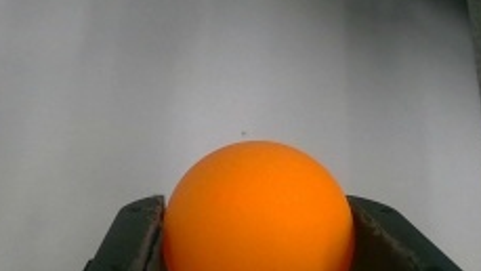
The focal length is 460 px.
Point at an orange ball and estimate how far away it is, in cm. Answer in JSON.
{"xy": [259, 221], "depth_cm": 7.1}
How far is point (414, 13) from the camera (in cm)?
23.7
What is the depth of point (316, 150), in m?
0.20
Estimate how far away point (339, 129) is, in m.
0.21
